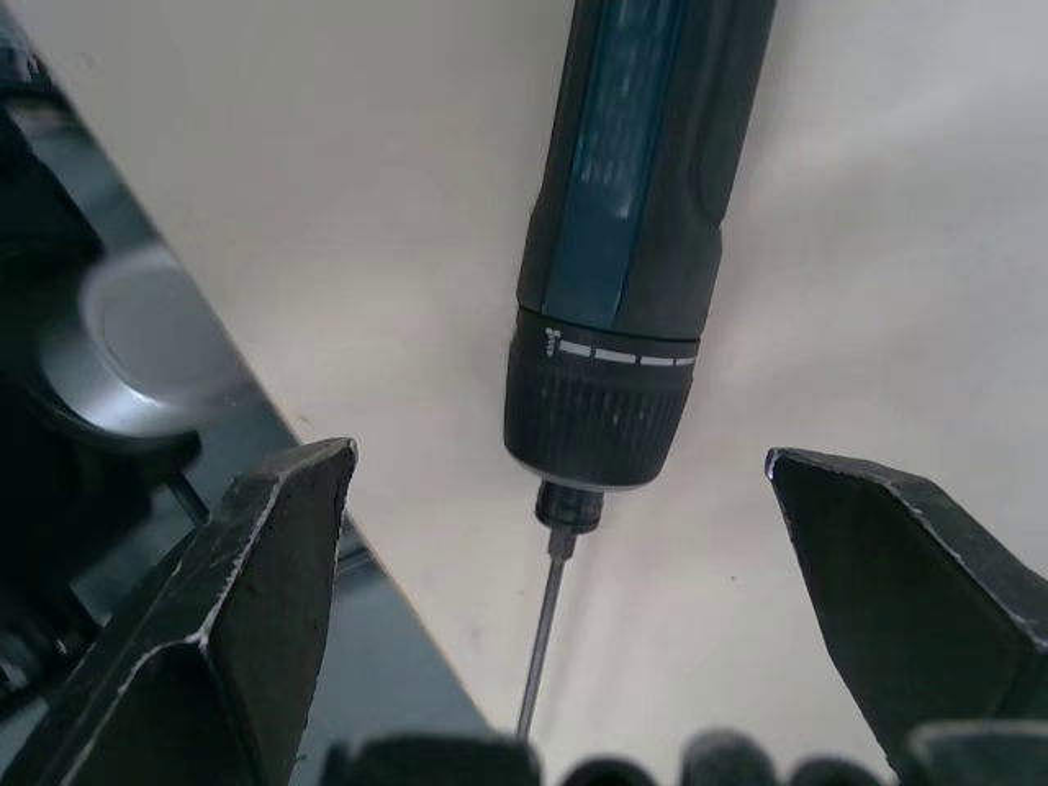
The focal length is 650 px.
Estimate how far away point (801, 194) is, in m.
0.135
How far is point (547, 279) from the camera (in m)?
0.122
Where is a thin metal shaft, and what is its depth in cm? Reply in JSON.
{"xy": [559, 560], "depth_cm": 14.6}
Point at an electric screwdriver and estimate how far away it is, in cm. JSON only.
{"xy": [619, 266], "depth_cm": 11.8}
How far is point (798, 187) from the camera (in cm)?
13.5
